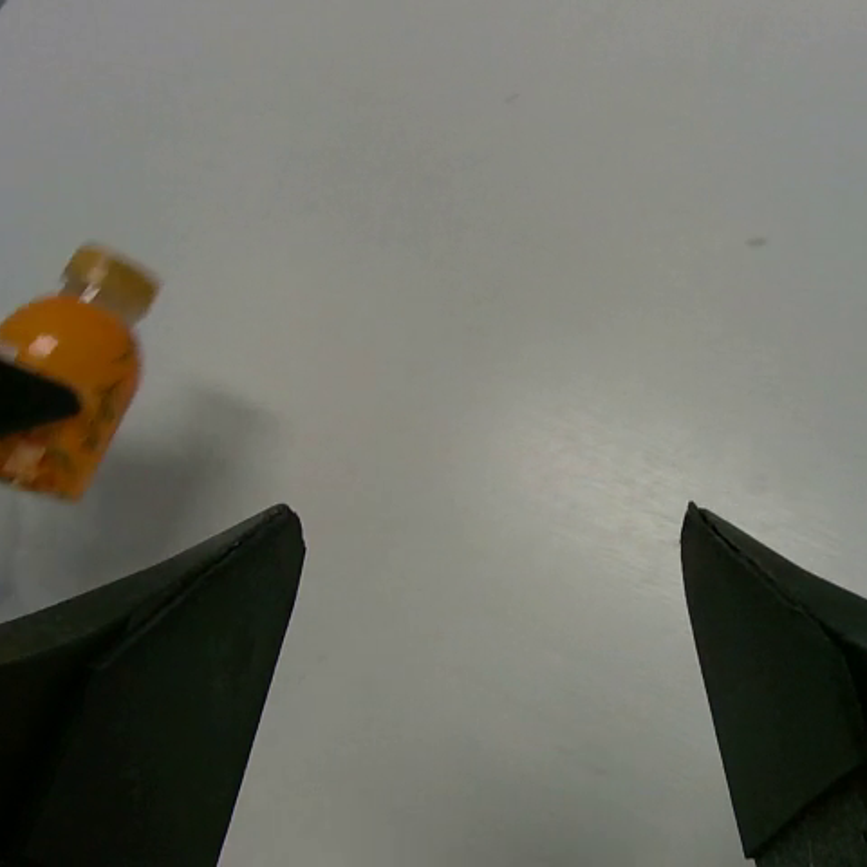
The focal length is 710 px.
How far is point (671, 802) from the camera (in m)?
0.361
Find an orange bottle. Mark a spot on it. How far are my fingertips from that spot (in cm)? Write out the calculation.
Where the fingertips would meet: at (490, 523), depth ≈ 14.9 cm
Orange bottle: at (73, 335), depth ≈ 30.4 cm
Ahead = object depth - fingertip depth = 30.4 - 14.9 = 15.5 cm
Right of the fingertips ≈ -18.8 cm
Down from the fingertips ≈ -6.4 cm
Total distance = √(ahead² + right² + down²) = √(15.5² + (-18.8)² + (-6.4)²) = 25.2 cm
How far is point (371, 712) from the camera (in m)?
0.400
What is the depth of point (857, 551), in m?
0.377
